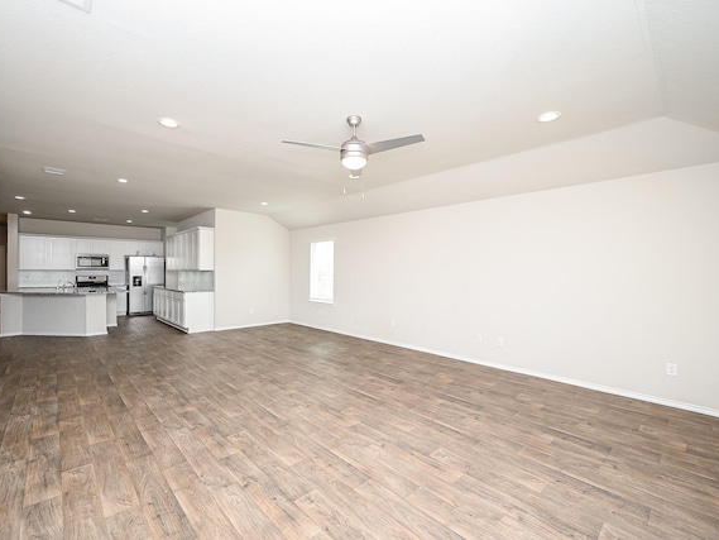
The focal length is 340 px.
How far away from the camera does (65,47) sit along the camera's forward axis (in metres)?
1.94

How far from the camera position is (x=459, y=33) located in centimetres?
188

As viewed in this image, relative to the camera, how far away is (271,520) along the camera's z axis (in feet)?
6.06

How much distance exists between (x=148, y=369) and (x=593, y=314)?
5.78 m

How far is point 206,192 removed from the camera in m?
5.84

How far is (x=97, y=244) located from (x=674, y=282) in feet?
40.1

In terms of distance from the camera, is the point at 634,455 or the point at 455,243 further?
the point at 455,243

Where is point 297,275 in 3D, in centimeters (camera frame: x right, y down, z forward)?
(-159, 13, 856)

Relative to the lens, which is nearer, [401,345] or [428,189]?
[428,189]

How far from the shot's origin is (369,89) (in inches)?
96.0

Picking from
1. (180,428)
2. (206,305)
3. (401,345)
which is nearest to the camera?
(180,428)

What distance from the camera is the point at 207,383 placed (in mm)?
4053

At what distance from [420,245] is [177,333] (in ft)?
17.8

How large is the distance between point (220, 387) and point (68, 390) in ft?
5.49

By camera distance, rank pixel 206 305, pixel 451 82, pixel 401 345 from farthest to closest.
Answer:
pixel 206 305 → pixel 401 345 → pixel 451 82

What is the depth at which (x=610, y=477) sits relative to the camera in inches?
92.4

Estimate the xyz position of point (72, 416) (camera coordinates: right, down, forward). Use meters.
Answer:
(-2.67, 1.36, 3.06)

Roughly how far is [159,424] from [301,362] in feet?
7.57

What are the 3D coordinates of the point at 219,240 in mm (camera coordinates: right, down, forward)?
(-3140, -648, 7438)

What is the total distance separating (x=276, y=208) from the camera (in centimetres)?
728

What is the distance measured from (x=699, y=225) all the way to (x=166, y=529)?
16.8 feet

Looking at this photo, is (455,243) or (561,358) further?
(455,243)

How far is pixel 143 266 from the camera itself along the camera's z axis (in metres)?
9.78
